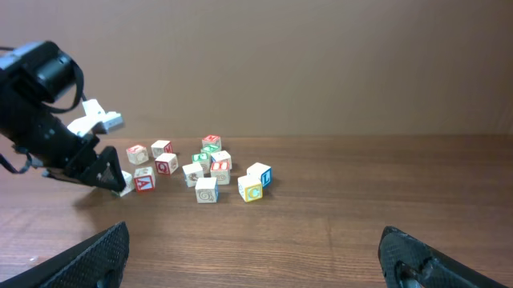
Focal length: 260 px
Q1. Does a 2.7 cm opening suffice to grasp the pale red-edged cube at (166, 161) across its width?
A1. No.

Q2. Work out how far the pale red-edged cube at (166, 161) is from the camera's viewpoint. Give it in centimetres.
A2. Roughly 48.7 cm.

